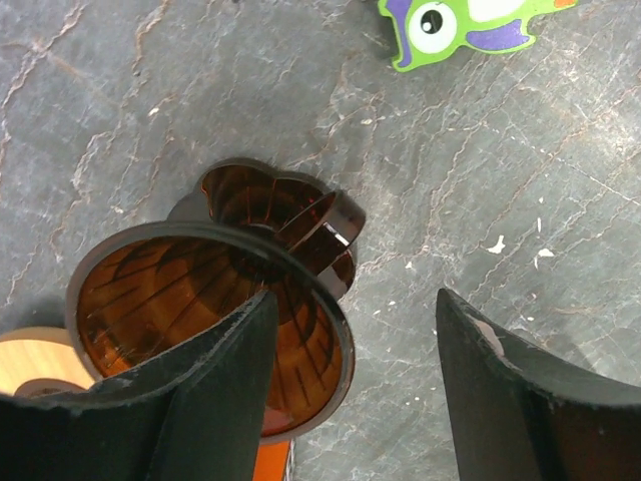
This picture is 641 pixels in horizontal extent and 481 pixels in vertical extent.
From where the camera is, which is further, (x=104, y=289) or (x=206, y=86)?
(x=206, y=86)

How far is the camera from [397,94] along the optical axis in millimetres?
187

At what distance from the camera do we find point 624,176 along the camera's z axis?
7.40 inches

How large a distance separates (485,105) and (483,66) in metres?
0.016

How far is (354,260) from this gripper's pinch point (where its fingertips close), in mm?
80

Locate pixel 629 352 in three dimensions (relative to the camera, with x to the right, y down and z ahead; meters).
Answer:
(0.179, 0.065, 0.234)

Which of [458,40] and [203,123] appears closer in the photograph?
[458,40]

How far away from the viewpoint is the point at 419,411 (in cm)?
27.8

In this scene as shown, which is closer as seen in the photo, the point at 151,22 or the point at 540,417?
the point at 540,417

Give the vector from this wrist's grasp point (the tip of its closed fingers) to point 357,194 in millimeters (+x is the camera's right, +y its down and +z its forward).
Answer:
(6, -41, 63)

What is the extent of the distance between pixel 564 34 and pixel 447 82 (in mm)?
49

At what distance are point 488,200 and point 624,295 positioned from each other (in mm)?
96

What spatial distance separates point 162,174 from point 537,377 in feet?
0.649

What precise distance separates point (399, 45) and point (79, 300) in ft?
0.485

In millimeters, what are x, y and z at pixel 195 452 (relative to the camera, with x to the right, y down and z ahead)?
(-21, 36, 75)

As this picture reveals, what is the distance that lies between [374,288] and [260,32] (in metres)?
0.136

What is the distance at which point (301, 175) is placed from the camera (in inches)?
8.33

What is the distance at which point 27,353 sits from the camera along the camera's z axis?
0.853 ft

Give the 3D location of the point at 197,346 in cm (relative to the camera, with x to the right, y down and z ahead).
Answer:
(-2.6, 2.3, 9.7)

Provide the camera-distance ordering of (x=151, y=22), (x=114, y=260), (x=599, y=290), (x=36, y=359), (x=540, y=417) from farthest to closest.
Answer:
1. (x=36, y=359)
2. (x=599, y=290)
3. (x=151, y=22)
4. (x=114, y=260)
5. (x=540, y=417)

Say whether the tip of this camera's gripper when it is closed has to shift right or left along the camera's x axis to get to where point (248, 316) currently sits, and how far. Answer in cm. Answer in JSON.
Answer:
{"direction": "left", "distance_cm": 3.0}

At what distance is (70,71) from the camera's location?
204mm

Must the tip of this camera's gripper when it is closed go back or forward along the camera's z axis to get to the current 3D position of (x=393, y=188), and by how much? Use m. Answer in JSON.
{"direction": "forward", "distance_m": 0.059}

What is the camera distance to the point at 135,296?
18.3cm

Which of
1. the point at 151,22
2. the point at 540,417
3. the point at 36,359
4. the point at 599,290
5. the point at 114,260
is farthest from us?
the point at 36,359

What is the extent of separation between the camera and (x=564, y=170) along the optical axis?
0.191 m

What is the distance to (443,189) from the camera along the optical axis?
0.204m
